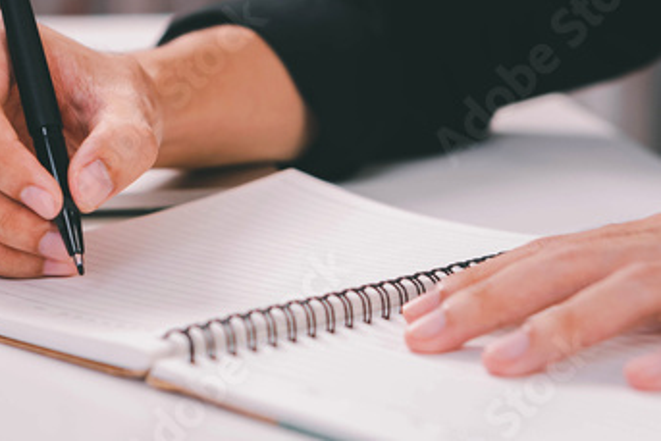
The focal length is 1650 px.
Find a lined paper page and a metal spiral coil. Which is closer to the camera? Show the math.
Lined paper page: at (201, 264), depth ≈ 64.7 cm
Metal spiral coil: at (307, 312), depth ≈ 57.8 cm
Compare the depths: 57.8 < 64.7
Answer: metal spiral coil
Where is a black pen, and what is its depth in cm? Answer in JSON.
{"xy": [35, 85], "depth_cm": 66.2}
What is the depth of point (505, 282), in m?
0.579
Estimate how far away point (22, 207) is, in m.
0.638
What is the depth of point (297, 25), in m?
0.840
